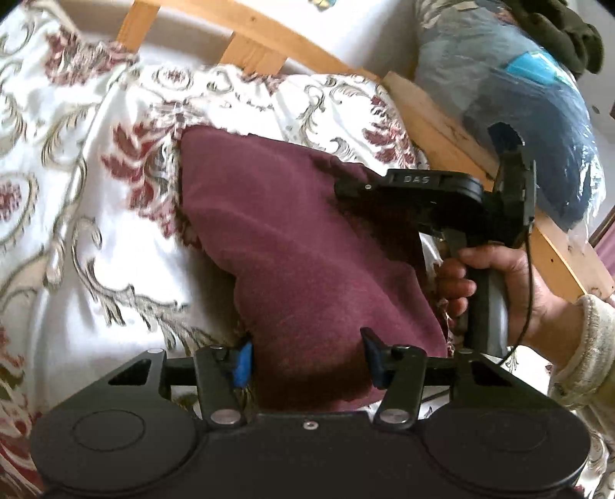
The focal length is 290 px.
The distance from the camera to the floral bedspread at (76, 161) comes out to 6 inches.
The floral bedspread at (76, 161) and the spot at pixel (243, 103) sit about 10 inches from each other.
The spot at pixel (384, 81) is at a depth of 24 inches.
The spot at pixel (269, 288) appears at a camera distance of 6 inches.
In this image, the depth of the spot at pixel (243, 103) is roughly 14 inches.
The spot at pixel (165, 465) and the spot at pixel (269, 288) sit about 4 inches from each other.
